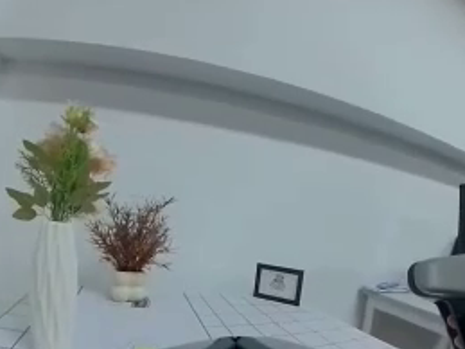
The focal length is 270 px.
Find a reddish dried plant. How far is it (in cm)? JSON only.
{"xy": [131, 238], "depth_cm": 64.5}
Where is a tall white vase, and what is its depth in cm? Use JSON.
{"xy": [56, 259], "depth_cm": 33.5}
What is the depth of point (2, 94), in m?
0.735
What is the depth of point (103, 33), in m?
0.700
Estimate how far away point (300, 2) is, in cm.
90.2
